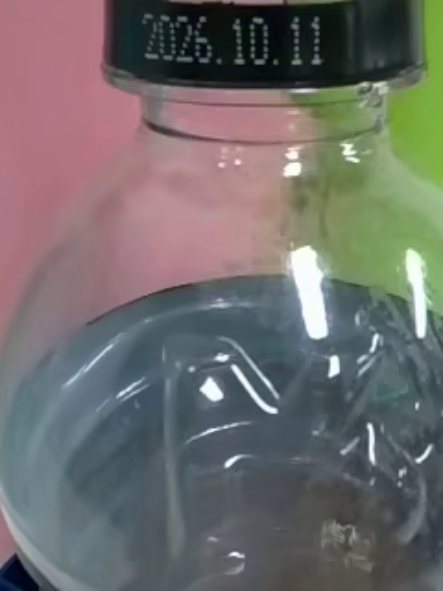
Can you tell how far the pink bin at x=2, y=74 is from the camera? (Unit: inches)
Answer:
Approx. 5.3 inches.
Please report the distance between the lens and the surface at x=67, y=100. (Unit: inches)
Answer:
Approx. 5.5 inches.
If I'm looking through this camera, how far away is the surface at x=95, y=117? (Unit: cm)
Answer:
Approx. 14.3 centimeters.
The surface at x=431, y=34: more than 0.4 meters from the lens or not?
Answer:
No.
